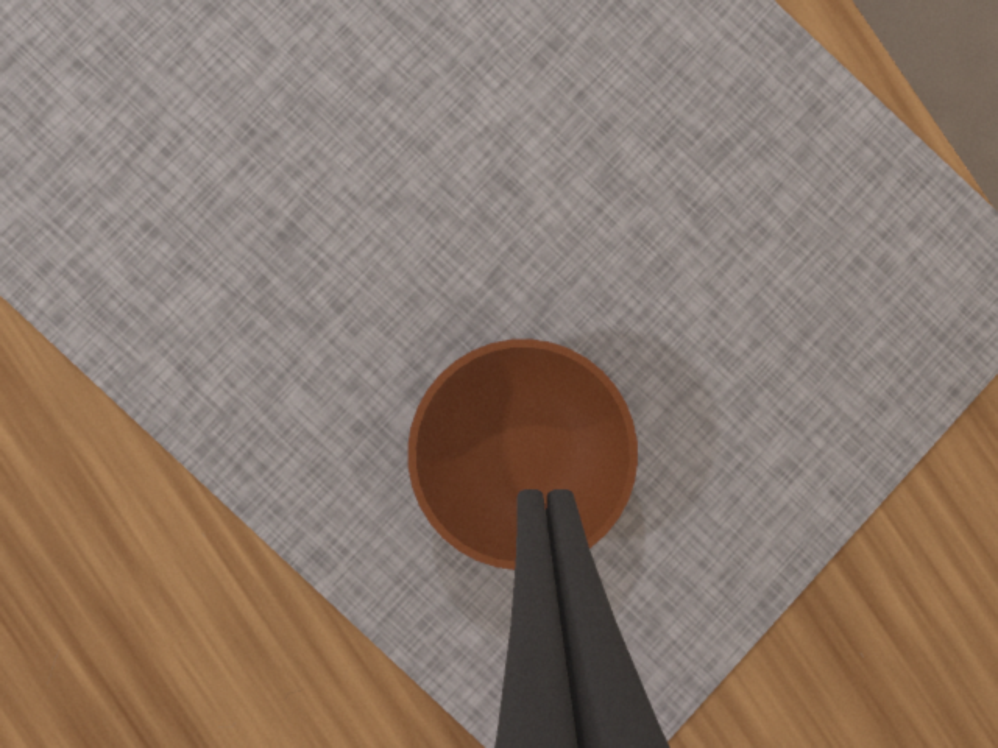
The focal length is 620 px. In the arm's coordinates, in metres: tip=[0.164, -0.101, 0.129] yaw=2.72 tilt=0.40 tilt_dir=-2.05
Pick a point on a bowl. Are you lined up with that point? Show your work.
Bowl: at (518, 443)
Spot straight below the gripper: (513, 454)
Error right in the image ≈ 0.001 m
Error up in the image ≈ 0.005 m
Image right, in the arm's axes = (cos(yaw), sin(yaw)) = (cos(2.72), sin(2.72)) = (-0.912, 0.409)
Image up, in the arm's axes = (-sin(yaw), cos(yaw)) = (-0.409, -0.912)
Move = error right · image right + error up · image up = 0.001 · (-0.912, 0.409) + 0.005 · (-0.409, -0.912) = (-0.003, -0.004) m
Goal = tip + move = (0.164, -0.101) + (-0.003, -0.004) = (0.161, -0.105) m
Length of the move = √((-0.003)² + (-0.004)²) = 0.005 m
Lined up (within 0.02 m)? 0.005 < 0.02, so yes
